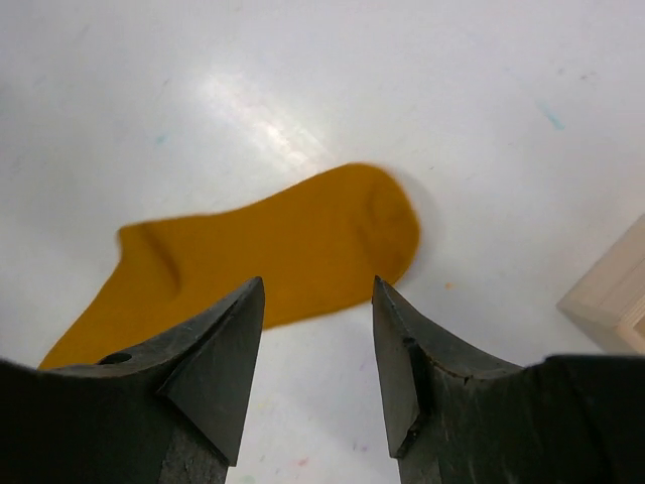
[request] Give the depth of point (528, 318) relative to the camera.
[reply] 24.7 centimeters
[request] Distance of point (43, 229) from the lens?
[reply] 26.3 centimeters
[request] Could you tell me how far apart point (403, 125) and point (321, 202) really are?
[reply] 6.9 centimeters
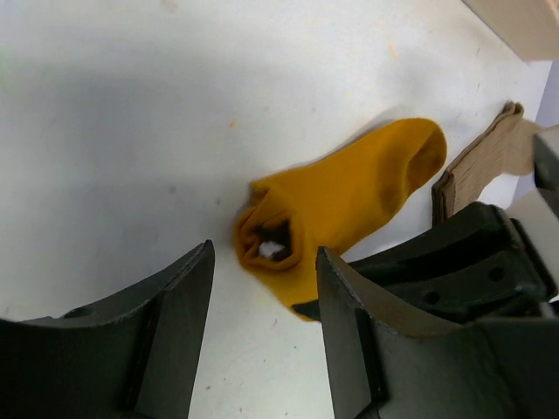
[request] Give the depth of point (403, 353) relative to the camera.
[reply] 4.8 centimeters
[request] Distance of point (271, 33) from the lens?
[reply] 16.8 centimeters
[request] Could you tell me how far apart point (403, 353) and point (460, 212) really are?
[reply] 17.5 centimeters
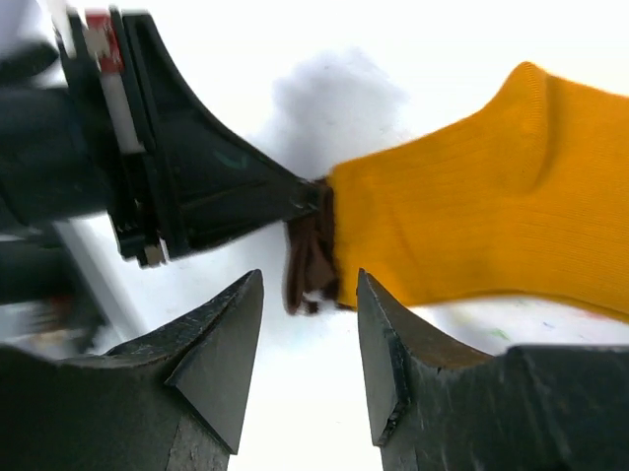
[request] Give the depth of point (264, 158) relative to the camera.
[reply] 19.2 centimeters
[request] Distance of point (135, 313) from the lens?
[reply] 35.3 centimeters
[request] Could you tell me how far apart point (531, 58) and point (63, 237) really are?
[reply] 44.5 centimeters
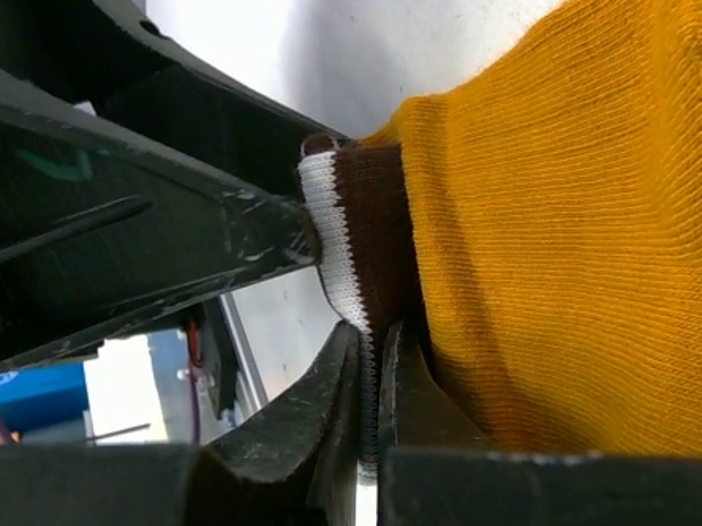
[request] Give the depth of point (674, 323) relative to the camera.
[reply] 8.3 centimeters
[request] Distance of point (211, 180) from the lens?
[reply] 12.9 centimeters
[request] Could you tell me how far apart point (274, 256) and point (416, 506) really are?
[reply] 10.0 centimeters
